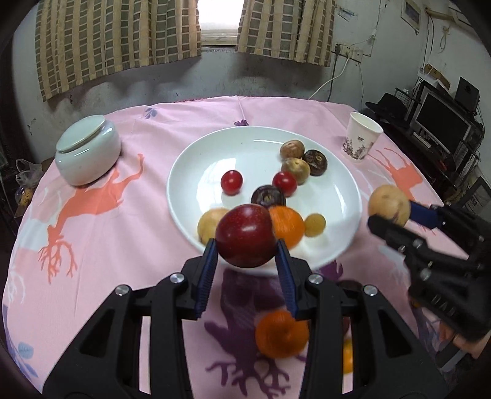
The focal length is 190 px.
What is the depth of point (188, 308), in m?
0.063
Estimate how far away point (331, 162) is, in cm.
28.1
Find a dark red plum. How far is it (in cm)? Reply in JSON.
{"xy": [245, 235], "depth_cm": 10.2}
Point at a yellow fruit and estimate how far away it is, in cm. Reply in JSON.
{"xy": [209, 226], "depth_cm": 17.0}
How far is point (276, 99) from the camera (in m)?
0.469
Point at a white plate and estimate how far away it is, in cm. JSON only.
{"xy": [215, 144], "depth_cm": 28.9}
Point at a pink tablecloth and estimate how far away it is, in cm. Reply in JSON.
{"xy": [123, 233], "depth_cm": 19.1}
